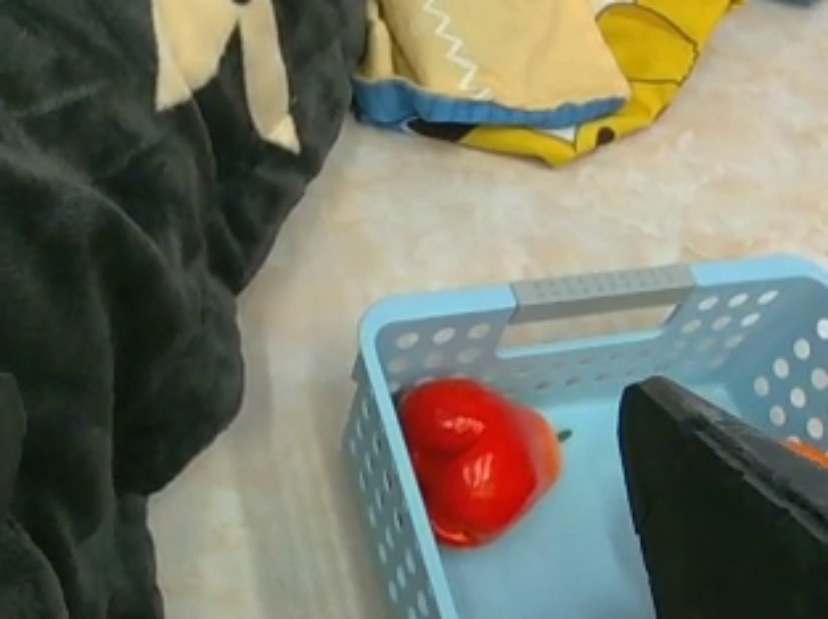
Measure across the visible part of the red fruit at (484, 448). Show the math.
True span ~ 5.7 cm
Edges: (463, 378), (507, 525)
Span in the image = sqrt((507 - 463)**2 + (525 - 378)**2) = 153 px
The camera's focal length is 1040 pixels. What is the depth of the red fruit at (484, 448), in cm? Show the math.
Distance from the camera = focal length * true span / span in the image = 1040 * 5.7 / 153 = 38.7 cm
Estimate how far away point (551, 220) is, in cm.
53.3
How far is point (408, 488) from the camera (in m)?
0.34
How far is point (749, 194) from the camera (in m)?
0.57
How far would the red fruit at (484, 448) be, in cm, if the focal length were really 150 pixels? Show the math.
Distance from the camera = focal length * true span / span in the image = 150 * 5.7 / 153 = 5.6 cm
